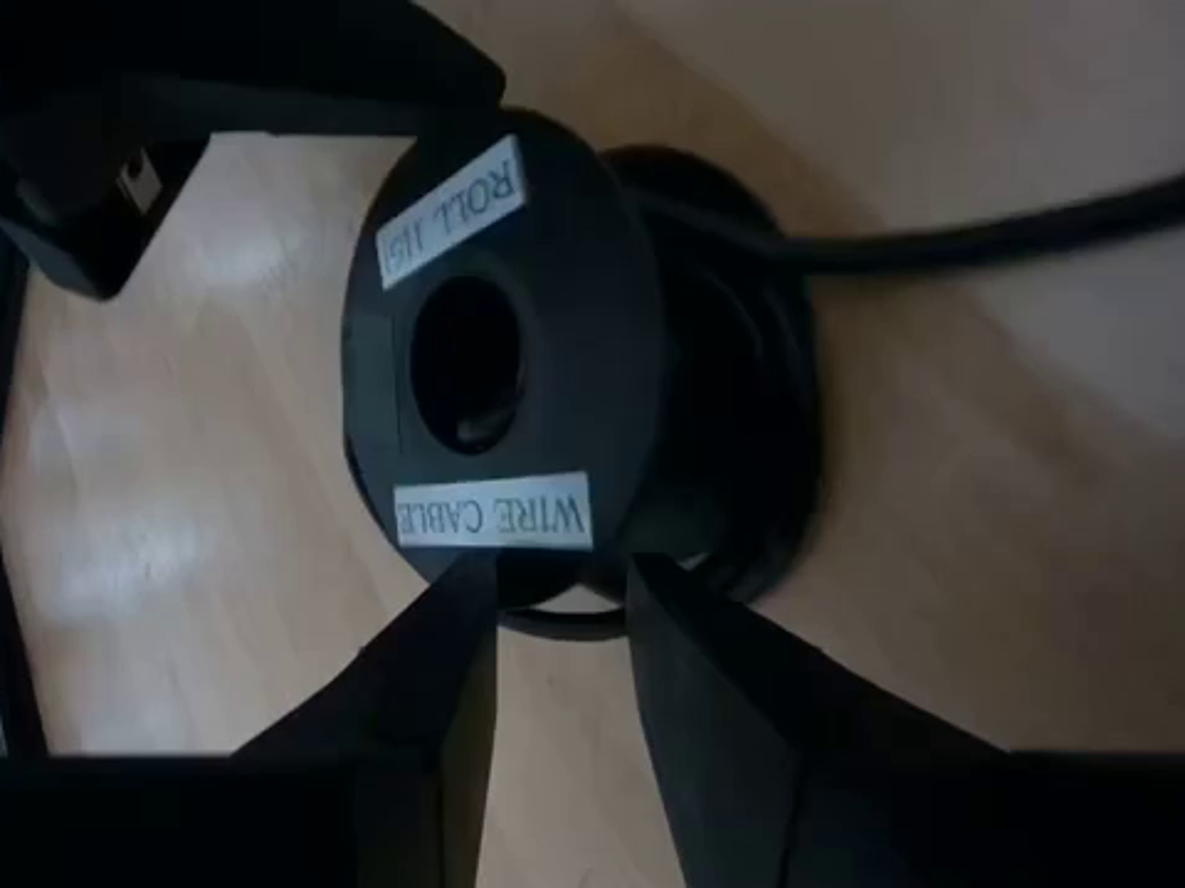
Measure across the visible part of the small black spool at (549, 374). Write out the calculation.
Real size ≈ 7.3 cm
Opposite edges: (344, 374), (815, 374)
Size in pixels = 815 - 344 = 471 px
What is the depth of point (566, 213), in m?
0.100
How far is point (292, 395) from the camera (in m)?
0.216
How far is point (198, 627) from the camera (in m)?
0.273
